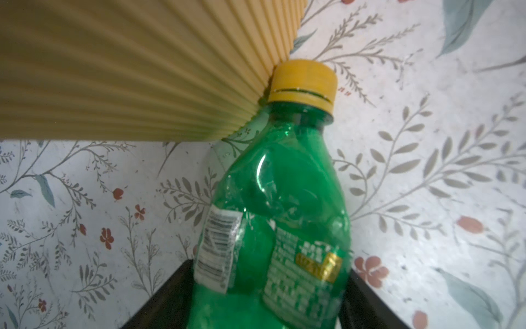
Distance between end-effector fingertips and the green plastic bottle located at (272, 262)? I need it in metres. Estimated at 0.029 metres.
